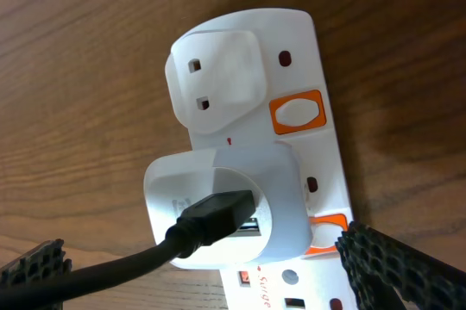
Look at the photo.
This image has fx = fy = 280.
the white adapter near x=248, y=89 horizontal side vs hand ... right
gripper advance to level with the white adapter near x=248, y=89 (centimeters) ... 5.0
